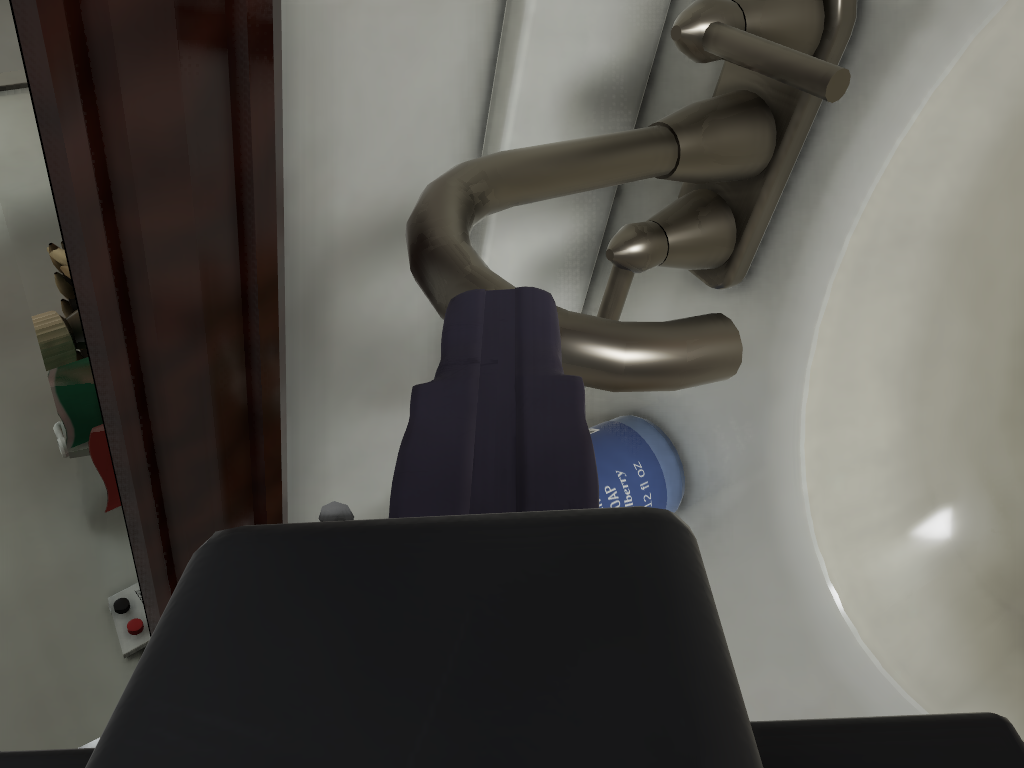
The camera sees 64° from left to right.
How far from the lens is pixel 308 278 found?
0.447m

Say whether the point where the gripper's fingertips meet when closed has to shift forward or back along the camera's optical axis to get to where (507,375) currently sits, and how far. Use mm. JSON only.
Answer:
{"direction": "back", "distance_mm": 36}

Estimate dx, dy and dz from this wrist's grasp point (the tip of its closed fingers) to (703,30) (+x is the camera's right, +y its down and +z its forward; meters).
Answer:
(0.081, -0.134, 0.170)

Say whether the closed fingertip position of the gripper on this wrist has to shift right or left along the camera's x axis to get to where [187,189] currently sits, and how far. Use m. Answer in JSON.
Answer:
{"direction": "left", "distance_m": 0.133}

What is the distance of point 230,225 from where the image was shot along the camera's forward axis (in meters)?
0.363

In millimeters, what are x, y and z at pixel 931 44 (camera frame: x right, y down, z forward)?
(176, -143, 344)

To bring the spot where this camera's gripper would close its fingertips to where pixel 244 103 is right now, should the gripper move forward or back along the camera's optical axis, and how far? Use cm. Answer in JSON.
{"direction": "forward", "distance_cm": 15.8}

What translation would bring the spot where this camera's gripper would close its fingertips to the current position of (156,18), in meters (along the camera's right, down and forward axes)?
(-0.125, -0.119, 0.125)

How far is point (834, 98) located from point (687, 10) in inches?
3.10

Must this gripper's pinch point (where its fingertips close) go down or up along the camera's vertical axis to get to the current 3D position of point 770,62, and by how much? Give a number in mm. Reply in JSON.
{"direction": "up", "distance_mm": 111}

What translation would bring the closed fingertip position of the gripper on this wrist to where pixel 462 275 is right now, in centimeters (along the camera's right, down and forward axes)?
(-1.4, -2.3, 9.4)

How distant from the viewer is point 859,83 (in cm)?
37.4

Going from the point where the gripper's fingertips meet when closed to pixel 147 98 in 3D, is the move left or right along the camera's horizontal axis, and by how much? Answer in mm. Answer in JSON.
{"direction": "left", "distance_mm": 137}

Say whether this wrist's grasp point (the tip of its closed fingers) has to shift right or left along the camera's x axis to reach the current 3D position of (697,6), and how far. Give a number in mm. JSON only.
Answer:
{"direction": "right", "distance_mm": 79}

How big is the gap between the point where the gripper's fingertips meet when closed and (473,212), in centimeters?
14.7

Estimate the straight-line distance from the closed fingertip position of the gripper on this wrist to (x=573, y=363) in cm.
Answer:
8.6

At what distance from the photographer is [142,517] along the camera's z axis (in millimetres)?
459

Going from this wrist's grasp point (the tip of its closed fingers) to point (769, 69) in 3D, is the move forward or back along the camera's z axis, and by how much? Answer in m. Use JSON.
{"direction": "forward", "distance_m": 0.147}
